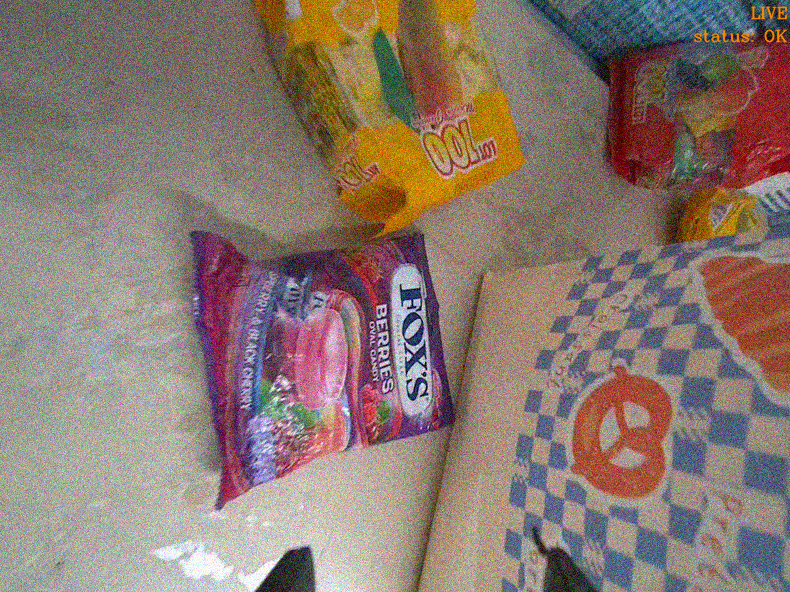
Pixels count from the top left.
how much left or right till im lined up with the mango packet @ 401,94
0.4 inches left
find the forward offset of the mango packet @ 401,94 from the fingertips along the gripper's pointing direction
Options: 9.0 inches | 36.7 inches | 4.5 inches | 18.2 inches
9.0 inches
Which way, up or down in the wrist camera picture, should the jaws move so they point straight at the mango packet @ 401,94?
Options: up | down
up
